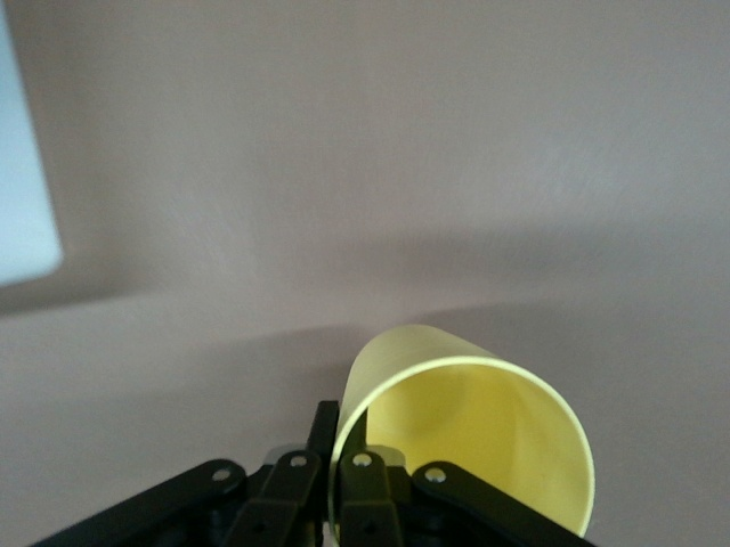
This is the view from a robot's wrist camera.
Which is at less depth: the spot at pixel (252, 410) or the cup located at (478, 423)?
cup located at (478, 423)
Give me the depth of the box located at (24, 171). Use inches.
8.7
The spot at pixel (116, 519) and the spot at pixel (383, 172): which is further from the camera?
spot at pixel (383, 172)
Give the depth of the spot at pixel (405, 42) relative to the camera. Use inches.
9.1
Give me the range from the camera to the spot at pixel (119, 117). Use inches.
8.7
